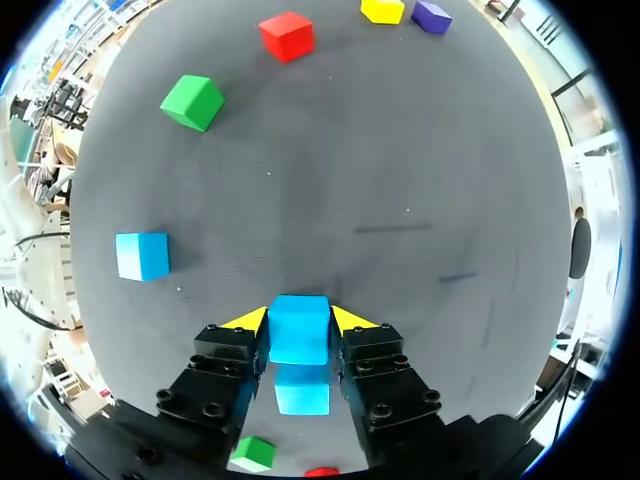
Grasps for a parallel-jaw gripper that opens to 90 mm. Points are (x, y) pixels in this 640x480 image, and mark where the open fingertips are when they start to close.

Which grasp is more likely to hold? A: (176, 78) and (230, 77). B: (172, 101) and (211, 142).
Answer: B

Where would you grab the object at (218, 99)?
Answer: [[157, 130], [248, 96]]

